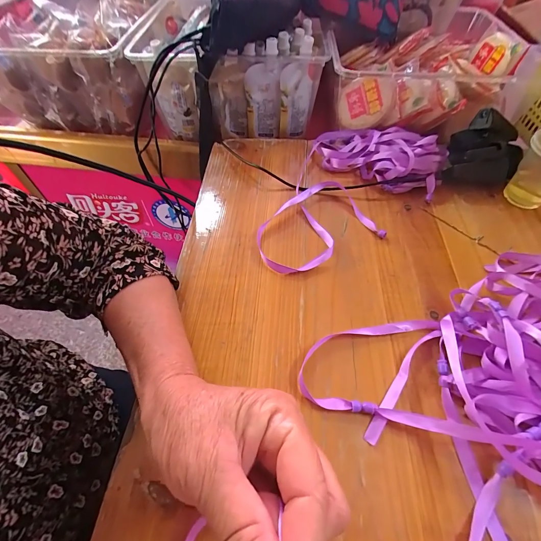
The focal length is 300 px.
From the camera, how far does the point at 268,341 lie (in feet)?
0.921

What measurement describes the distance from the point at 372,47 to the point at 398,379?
0.610 m

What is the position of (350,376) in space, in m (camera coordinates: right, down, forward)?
(0.070, 0.093, 0.260)

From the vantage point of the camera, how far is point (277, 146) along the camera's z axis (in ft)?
1.515

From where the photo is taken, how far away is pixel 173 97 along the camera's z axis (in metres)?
0.477

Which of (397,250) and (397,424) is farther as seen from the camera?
(397,250)

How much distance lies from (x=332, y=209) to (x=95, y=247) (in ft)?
0.887

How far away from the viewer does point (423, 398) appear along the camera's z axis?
0.250 metres

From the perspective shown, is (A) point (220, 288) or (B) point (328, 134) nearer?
(A) point (220, 288)

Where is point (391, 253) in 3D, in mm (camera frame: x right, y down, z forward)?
(140, -20, 344)

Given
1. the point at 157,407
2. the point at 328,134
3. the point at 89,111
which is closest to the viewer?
the point at 157,407

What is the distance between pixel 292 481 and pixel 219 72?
0.528m

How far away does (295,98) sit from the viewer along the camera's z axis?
472mm

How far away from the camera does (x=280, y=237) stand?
0.353 metres

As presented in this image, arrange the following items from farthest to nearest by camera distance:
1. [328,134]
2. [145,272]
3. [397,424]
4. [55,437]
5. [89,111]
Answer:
[89,111] > [328,134] > [55,437] > [145,272] > [397,424]

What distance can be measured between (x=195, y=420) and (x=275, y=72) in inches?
19.41

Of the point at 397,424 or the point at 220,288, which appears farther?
the point at 220,288

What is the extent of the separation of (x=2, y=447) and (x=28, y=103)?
55.7 cm

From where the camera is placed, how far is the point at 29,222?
226mm

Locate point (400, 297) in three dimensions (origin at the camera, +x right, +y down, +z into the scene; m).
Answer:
(0.134, 0.028, 0.306)

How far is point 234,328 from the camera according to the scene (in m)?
0.286

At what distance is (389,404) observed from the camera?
240mm

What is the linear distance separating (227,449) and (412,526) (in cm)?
16.5
